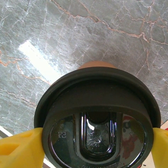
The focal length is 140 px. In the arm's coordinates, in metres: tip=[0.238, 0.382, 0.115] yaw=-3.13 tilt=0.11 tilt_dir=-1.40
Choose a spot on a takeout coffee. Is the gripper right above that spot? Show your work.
Takeout coffee: pixel (97, 116)
Where the gripper would land: (98, 134)
Gap right in the picture ≈ -0.001 m
Gap up in the picture ≈ 0.018 m
Picture right, in the arm's axes = (cos(yaw), sin(yaw)) = (cos(-3.13), sin(-3.13)) = (-1.000, -0.012)
Picture up, in the arm's axes = (-sin(yaw), cos(yaw)) = (0.012, -1.000)
Move = gap right × picture right + gap up × picture up = -0.001 × (-1.000, -0.012) + 0.018 × (0.012, -1.000) = (0.001, -0.018) m
Target = tip + move = (0.238, 0.382) + (0.001, -0.018) = (0.239, 0.364) m
Distance to move = √(0.001² + (-0.018)²) = 0.018 m
Lined up (within 0.02 m)? 0.018 < 0.02, so yes
